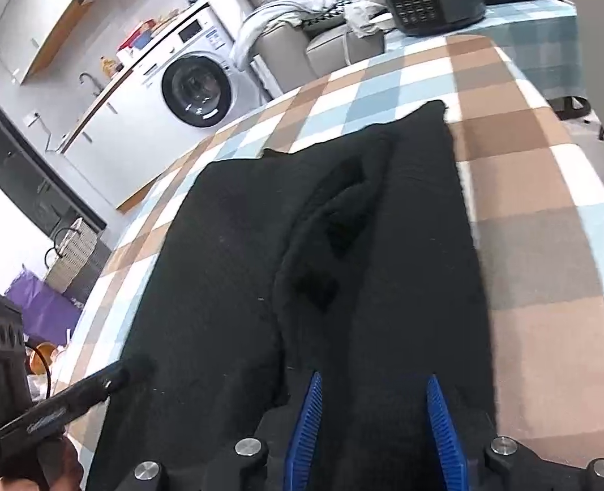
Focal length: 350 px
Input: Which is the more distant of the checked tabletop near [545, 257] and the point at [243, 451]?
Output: the checked tabletop near [545, 257]
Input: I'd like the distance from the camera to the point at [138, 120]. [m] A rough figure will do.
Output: 2.41 metres
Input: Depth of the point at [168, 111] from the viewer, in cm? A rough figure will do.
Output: 230 centimetres
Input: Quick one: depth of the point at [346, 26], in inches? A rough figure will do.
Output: 59 inches
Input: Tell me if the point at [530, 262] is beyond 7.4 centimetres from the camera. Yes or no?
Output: yes
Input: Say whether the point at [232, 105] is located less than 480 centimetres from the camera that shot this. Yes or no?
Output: yes
